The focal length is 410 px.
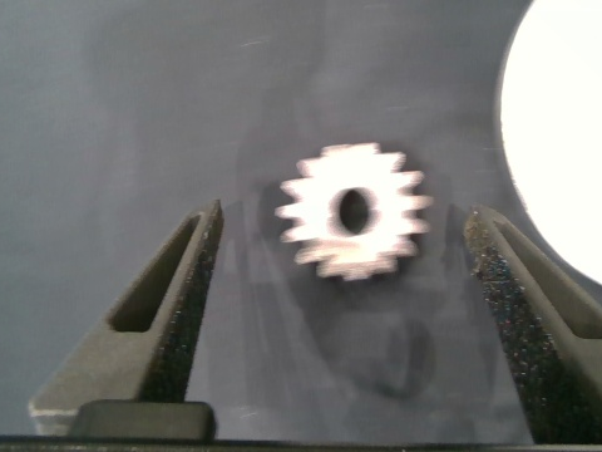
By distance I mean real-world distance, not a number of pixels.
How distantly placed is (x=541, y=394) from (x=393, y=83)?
106 millimetres

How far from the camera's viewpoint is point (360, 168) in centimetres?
13.7

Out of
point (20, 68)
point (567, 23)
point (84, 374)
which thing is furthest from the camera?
point (20, 68)

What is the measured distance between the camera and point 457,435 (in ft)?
0.509

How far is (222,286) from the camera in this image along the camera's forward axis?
6.12 inches

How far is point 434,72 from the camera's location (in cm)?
14.2

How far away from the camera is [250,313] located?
0.156m

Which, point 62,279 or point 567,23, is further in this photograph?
point 62,279

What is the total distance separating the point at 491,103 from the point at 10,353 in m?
0.207

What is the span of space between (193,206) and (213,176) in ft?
0.045

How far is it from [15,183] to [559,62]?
0.200 metres

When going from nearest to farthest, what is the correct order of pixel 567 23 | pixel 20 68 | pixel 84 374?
pixel 84 374 → pixel 567 23 → pixel 20 68

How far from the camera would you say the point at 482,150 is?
0.143m

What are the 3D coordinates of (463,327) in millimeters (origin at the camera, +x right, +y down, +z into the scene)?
(61, 38, 151)

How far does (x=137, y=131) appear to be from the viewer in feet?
0.494

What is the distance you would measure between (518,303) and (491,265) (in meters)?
0.017

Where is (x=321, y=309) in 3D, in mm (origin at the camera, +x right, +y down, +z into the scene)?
(8, 32, 154)

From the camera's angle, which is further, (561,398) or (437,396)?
(437,396)

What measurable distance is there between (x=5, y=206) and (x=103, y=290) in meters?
0.049

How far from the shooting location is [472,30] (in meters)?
0.139

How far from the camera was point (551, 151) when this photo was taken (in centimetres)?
13.6

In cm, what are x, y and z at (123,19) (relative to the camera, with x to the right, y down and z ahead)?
(-6.4, -7.4, 14.7)

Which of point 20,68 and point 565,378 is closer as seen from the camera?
point 565,378
